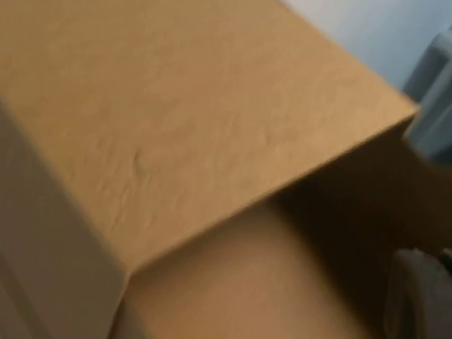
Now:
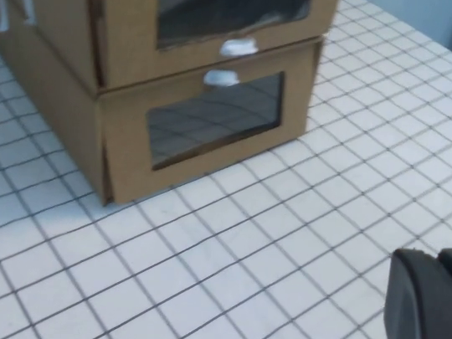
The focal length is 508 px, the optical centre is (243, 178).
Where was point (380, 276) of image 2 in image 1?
out of view
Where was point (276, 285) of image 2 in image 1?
out of view
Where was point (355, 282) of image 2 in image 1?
out of view
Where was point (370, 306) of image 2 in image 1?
out of view
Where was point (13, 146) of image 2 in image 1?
out of view
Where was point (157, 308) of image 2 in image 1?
out of view
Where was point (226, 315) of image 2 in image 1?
out of view
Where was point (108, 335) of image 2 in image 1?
out of view
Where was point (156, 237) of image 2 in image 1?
out of view
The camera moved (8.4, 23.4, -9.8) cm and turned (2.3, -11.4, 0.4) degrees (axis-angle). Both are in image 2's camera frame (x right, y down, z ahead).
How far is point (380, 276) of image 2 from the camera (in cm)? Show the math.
In image 1: out of view, so can't triangulate
Depth by eye ≈ 50.9 cm
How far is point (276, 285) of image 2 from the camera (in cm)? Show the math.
In image 1: out of view, so can't triangulate
Depth by eye ≈ 48.7 cm
